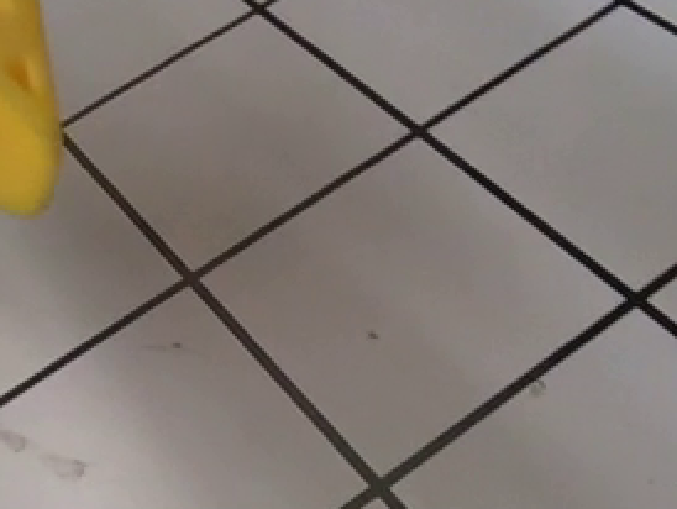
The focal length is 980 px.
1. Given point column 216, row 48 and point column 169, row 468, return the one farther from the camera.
point column 216, row 48
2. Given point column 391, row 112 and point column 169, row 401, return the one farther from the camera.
point column 391, row 112
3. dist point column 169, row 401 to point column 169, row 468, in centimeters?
2.4
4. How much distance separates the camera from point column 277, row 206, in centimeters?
34.8
